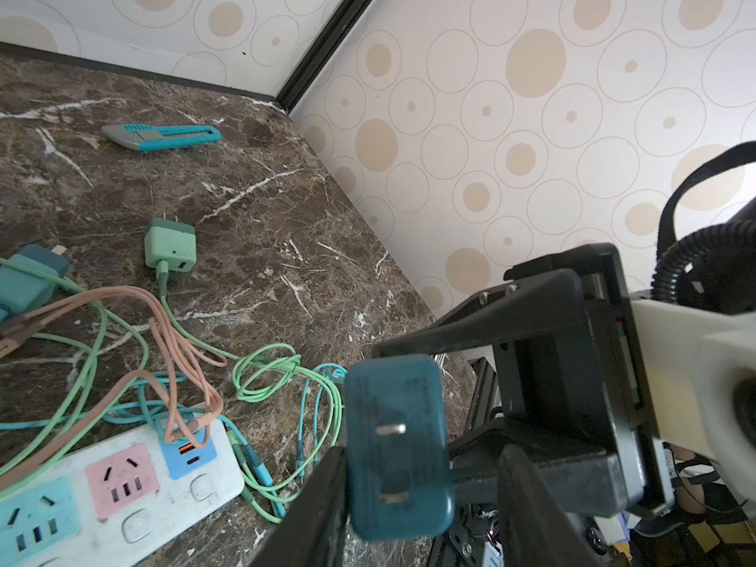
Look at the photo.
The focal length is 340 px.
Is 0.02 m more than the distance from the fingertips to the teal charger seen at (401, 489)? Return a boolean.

True

